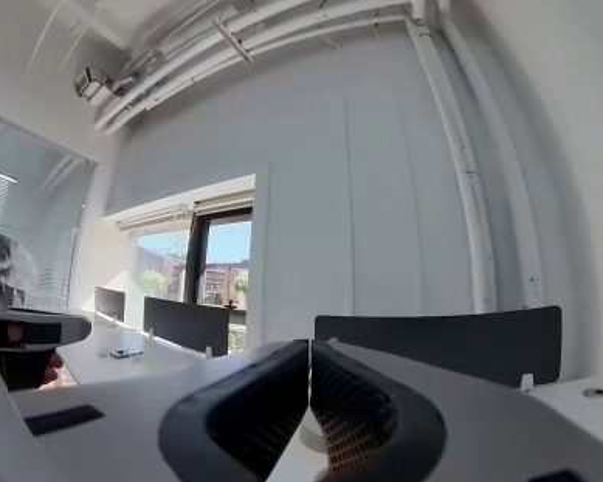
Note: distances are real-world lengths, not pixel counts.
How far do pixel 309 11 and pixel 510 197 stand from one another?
1706mm

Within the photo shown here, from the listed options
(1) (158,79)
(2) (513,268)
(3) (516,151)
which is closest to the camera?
(2) (513,268)

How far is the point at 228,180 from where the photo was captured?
1.419 m

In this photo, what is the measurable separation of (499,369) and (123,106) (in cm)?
314.1

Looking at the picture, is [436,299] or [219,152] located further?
[219,152]

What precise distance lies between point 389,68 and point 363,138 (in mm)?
530

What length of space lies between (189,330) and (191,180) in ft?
3.354

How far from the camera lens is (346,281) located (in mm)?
1028

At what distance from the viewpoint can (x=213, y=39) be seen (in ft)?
4.201

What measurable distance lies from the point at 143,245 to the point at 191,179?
1030mm

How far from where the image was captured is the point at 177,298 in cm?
176.5

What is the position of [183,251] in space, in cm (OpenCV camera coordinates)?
(-95.5, 9.5, 181.5)

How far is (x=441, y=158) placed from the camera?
0.943 meters

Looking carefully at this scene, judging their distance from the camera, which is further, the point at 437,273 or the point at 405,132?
the point at 405,132

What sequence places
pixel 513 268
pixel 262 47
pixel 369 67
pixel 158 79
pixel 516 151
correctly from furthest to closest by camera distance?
pixel 158 79 → pixel 262 47 → pixel 369 67 → pixel 516 151 → pixel 513 268

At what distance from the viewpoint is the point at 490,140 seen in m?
0.841

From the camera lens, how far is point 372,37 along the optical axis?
1.227 metres

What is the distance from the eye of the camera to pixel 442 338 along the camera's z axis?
0.605 m

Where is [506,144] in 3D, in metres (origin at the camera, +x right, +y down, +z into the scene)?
(0.867, -0.400, 0.745)

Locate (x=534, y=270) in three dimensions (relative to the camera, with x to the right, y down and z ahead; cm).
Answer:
(84.0, 12.2, 63.0)

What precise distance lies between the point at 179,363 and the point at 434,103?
1.755 m

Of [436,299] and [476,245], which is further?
[436,299]

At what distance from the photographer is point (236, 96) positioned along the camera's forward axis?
1614 millimetres
